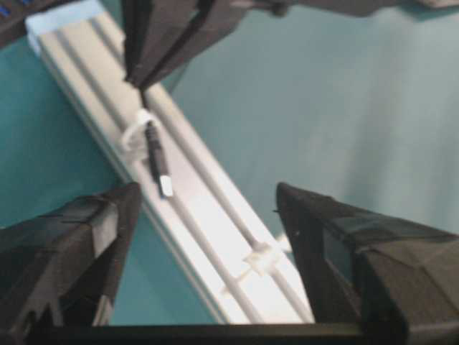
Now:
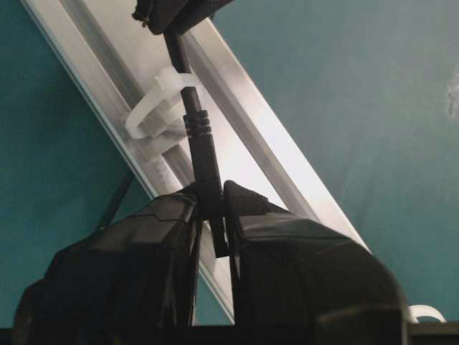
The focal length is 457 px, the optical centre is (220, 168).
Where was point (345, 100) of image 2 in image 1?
[246, 144]
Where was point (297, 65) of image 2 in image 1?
[218, 124]
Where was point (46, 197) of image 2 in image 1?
[68, 189]
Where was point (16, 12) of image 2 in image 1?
[55, 87]
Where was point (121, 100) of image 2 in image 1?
[118, 132]
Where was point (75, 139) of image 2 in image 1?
[86, 158]
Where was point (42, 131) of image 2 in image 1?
[67, 152]
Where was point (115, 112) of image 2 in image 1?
[114, 138]
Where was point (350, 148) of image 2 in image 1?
[249, 171]
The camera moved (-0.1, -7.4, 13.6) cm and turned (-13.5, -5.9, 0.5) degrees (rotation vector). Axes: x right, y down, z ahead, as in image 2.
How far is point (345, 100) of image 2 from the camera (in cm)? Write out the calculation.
In image 1: (246, 144)
Lens distortion: small
Corrected for the turn = (246, 144) rotated by (13.5, 5.9, -0.5) degrees = (295, 31)
Disparity in y = 31 - 100 = -69 px
Pixels from centre = 31 - 168 = -137 px
Depth = (focal length * move down - pixels from centre * move ahead) / disparity = (457 * (-7.4) - (-137) * 13.6) / (-69) = (-3381.8 - (-1863.2)) / (-69) = -1518.6 / (-69) = 22.0 cm
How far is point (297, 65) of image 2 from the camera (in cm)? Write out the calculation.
In image 1: (218, 124)
Lens distortion: small
Corrected for the turn = (218, 124) rotated by (13.5, 5.9, -0.5) degrees = (266, 10)
Disparity in y = 10 - 65 = -55 px
Pixels from centre = 10 - 168 = -158 px
Depth = (focal length * move down - pixels from centre * move ahead) / disparity = (457 * (-7.4) - (-158) * 13.6) / (-55) = (-3381.8 - (-2148.8)) / (-55) = -1233 / (-55) = 22.4 cm
